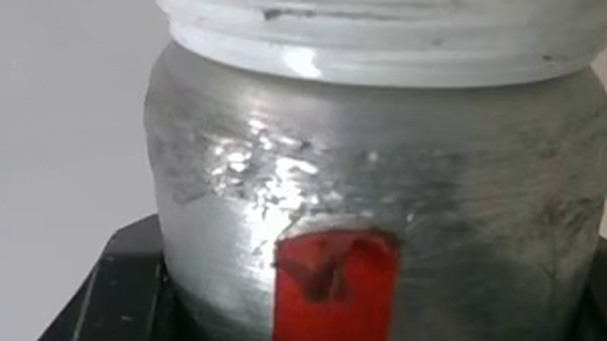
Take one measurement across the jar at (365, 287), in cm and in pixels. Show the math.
Physical span: about 3.6 cm
Opposite edges: (174, 278), (578, 298)
Span in pixels = sqrt((578 - 174)^2 + (298 - 278)^2) = 404 px
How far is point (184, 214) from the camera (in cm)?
6.8
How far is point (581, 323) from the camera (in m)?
0.073
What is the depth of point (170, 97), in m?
0.067
